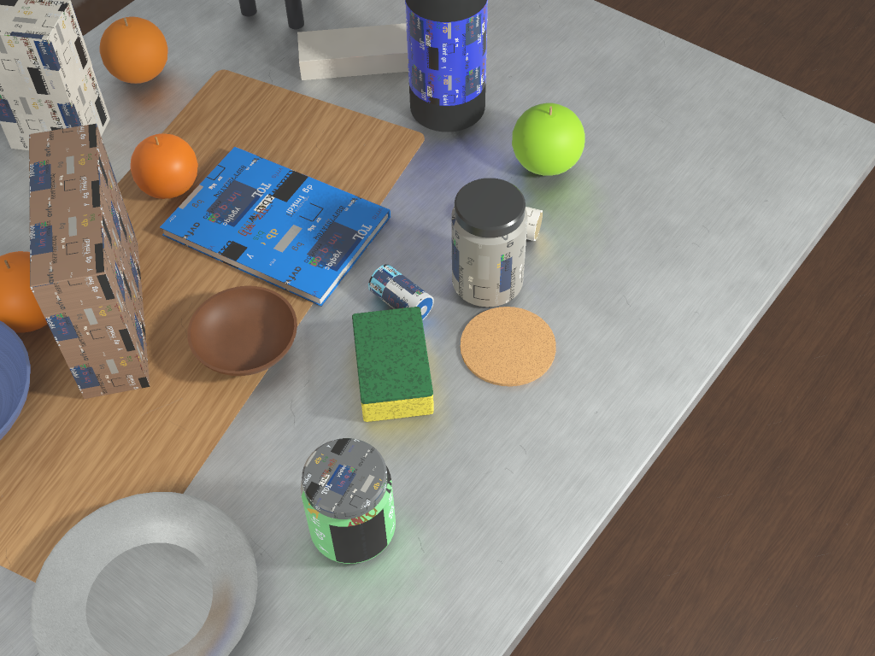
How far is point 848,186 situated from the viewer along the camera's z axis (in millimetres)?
1245

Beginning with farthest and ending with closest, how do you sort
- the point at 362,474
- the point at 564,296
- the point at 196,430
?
1. the point at 564,296
2. the point at 196,430
3. the point at 362,474

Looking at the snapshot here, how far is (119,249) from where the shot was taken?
1066mm

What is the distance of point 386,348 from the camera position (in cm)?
107.8

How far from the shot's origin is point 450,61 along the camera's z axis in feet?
4.01

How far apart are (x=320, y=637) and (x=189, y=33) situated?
31.92 inches

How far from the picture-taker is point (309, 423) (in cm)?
107.4

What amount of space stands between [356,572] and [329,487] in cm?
10.2

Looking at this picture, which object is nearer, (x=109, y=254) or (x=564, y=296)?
(x=109, y=254)

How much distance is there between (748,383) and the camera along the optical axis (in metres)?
1.94

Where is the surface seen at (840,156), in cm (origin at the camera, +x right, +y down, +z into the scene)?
(45.0, -19.2, 127.2)

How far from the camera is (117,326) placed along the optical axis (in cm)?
101.9

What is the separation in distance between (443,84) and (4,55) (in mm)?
461

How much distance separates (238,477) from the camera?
104.0 centimetres

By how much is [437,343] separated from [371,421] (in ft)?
0.36

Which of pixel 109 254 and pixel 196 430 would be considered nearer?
pixel 109 254

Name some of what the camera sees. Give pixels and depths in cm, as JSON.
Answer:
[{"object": "bowl", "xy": [242, 330], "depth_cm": 113.4}, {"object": "jar", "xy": [489, 242], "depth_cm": 106.9}]

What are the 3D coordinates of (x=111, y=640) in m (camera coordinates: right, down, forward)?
(-0.270, 0.259, 0.944)
